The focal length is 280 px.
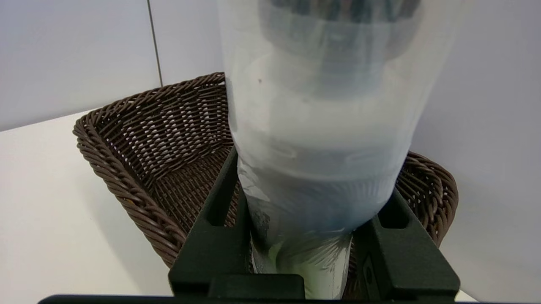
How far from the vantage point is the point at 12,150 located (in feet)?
1.238

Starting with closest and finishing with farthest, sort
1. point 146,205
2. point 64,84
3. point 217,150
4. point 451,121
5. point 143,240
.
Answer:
point 146,205, point 451,121, point 143,240, point 217,150, point 64,84

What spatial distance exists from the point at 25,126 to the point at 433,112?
0.559 metres

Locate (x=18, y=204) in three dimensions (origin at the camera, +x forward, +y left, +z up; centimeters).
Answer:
(30.0, 27.9, -5.4)

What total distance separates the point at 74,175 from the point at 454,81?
424 millimetres

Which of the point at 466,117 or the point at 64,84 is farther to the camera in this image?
the point at 64,84

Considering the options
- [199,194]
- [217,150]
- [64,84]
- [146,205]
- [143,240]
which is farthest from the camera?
[64,84]

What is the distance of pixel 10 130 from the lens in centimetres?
41.6

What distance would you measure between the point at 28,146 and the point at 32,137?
29mm

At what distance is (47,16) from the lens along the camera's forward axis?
0.392 m

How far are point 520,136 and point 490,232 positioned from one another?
0.276ft

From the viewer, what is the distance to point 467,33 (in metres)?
0.189

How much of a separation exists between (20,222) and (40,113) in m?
0.242

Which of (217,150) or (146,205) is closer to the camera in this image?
(146,205)

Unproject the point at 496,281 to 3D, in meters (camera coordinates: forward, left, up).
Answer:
(0.234, -0.192, -0.108)

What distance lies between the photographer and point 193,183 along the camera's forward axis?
33.9 centimetres

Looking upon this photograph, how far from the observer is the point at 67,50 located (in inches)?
16.79

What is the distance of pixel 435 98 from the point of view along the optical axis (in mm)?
217

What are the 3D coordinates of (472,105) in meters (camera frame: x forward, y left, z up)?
(0.200, -0.147, 0.037)

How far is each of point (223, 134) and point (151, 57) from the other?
254 mm

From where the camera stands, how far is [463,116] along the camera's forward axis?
0.207 meters

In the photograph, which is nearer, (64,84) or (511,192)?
(511,192)

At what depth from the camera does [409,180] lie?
9.39 inches
